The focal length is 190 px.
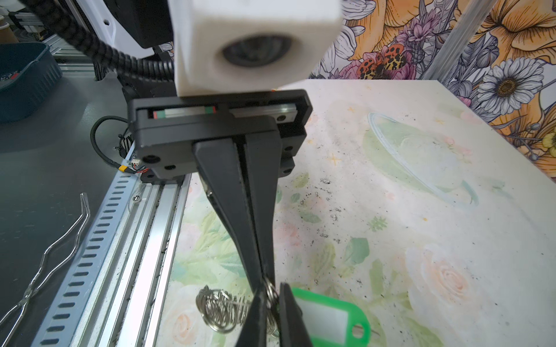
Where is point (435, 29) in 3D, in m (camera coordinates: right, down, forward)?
(0.479, -0.418, 0.573)

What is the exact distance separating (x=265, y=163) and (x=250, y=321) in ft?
0.219

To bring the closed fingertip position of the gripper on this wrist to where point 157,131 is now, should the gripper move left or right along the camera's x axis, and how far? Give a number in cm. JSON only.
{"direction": "left", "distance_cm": 5.7}

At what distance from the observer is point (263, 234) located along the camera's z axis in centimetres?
10.3

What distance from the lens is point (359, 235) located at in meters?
0.302

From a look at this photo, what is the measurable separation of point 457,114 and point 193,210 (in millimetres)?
688

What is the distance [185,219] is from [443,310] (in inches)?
14.72

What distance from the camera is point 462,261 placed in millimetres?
286

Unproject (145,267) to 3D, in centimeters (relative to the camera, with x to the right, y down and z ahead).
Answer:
(-17.3, 10.9, 26.4)

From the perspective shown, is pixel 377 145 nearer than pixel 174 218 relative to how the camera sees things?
No

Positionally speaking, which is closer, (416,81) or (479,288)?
(479,288)

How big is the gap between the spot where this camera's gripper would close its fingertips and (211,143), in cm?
7.6

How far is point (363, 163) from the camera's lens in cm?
39.3

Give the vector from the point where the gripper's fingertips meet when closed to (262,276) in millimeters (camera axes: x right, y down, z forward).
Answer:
(-6, -4, 7)

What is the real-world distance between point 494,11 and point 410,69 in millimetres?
197

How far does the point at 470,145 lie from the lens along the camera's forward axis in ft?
1.459

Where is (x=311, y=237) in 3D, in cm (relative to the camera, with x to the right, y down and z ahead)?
(5.9, 8.0, 29.6)

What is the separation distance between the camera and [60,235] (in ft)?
0.922

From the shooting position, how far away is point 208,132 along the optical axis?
0.326 feet

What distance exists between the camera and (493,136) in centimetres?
46.8

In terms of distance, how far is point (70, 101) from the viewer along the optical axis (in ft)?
1.538

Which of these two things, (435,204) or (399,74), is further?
(399,74)

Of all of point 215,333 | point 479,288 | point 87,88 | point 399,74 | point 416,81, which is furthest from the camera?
point 399,74

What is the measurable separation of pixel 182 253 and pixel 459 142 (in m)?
0.611

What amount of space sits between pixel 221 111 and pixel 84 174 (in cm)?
39.1

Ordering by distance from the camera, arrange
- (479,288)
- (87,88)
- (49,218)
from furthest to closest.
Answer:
(87,88)
(49,218)
(479,288)

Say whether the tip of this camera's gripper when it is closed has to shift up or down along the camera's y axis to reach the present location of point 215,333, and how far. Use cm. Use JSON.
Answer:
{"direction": "down", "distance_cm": 11.3}
